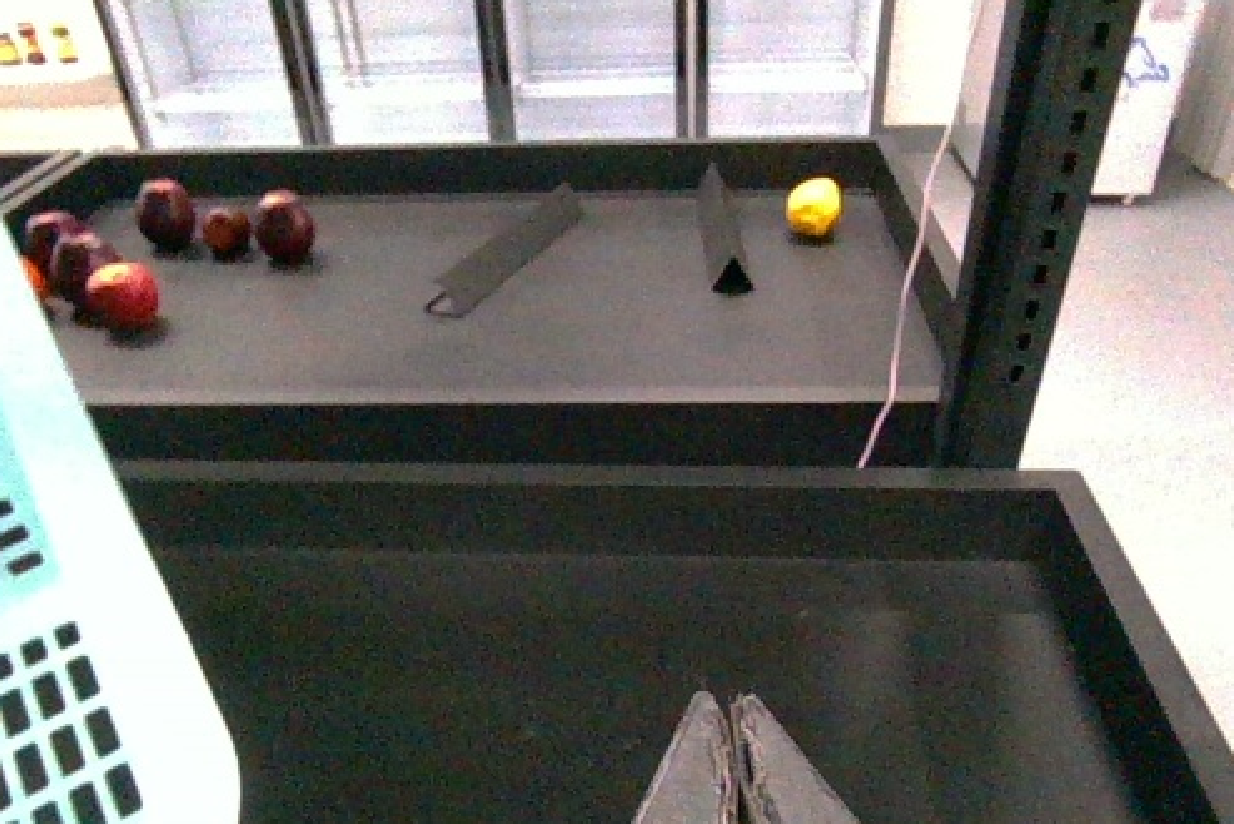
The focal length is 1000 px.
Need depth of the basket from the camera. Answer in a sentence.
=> The picture puts the basket at a depth of 36.5 centimetres.
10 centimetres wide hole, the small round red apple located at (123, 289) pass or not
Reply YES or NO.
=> YES
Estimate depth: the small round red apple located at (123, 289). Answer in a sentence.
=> The distance from the camera to the small round red apple located at (123, 289) is 110.1 centimetres.
